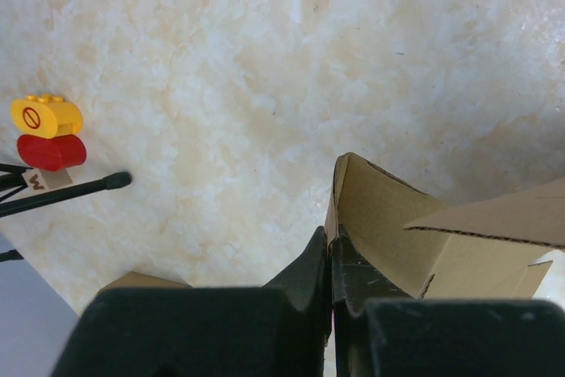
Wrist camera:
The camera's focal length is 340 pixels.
### Find the true width of the red block at (x=51, y=151). Report lengths in inches.
1.5 in

